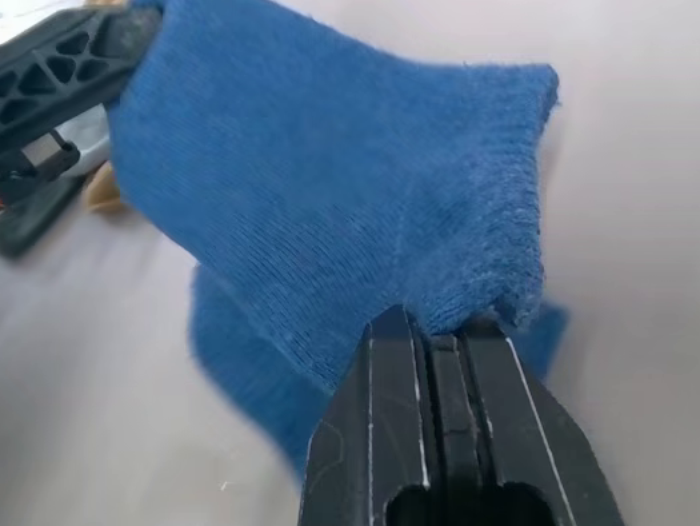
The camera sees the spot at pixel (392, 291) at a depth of 0.108m.
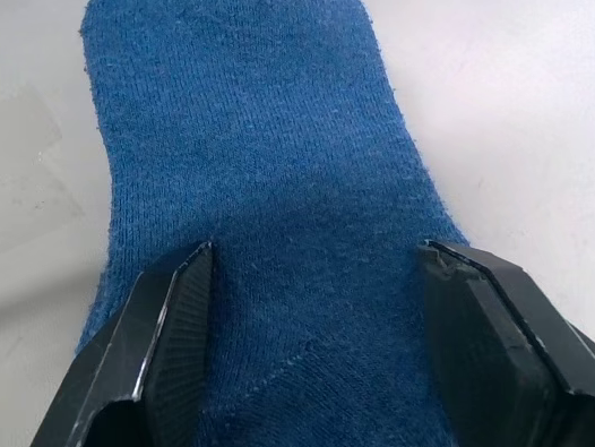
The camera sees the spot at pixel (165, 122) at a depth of 0.105m.
